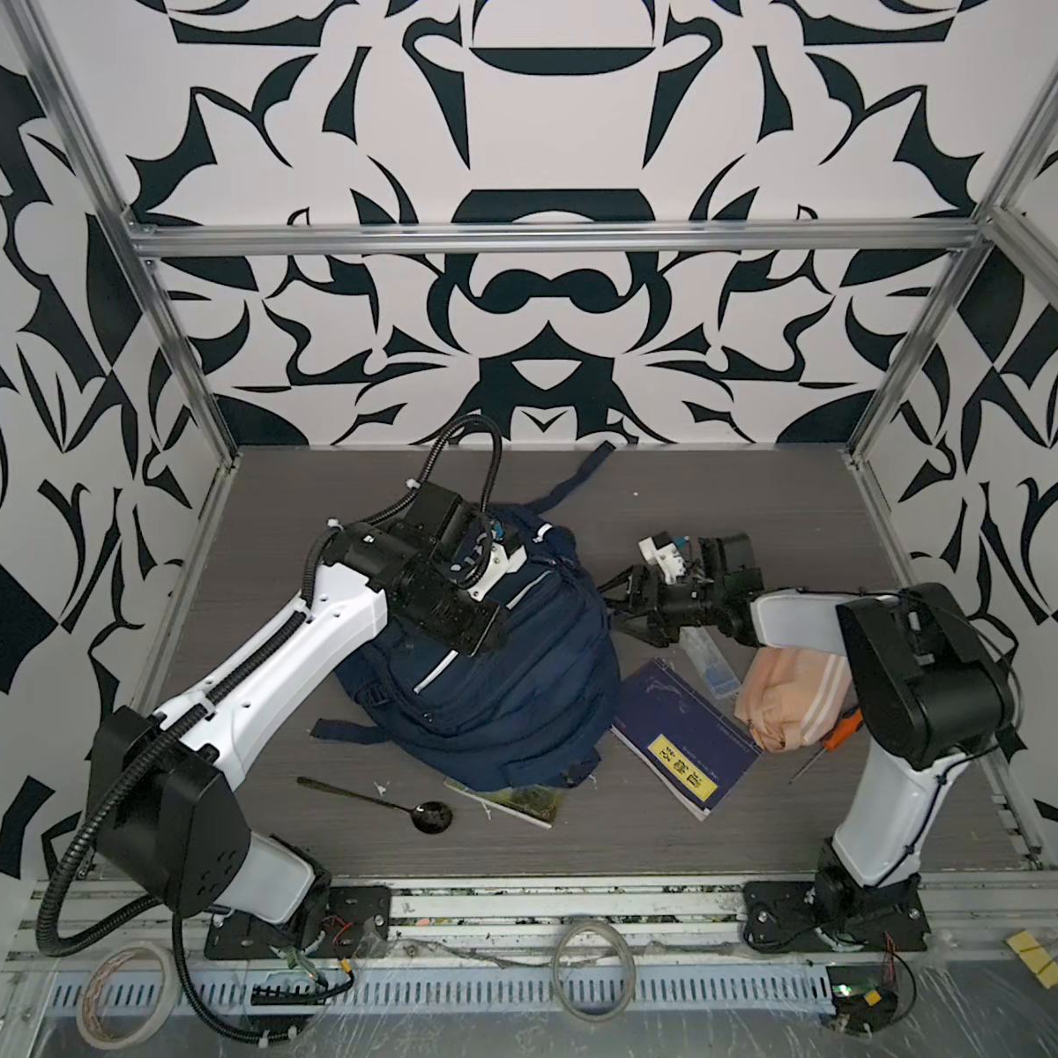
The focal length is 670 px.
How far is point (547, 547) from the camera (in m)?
1.023
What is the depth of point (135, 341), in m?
1.009
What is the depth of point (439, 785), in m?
0.848
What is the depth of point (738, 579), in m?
0.817
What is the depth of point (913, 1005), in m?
0.694
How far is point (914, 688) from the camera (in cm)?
52.0
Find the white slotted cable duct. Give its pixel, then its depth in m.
(696, 987), 0.717 m
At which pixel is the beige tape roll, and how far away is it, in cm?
(93, 989), 70.4 cm
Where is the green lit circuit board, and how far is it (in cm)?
(865, 998), 71.3 cm
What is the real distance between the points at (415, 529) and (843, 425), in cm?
97.2
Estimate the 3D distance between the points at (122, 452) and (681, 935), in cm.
97.6
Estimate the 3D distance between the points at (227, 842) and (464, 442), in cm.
91.0
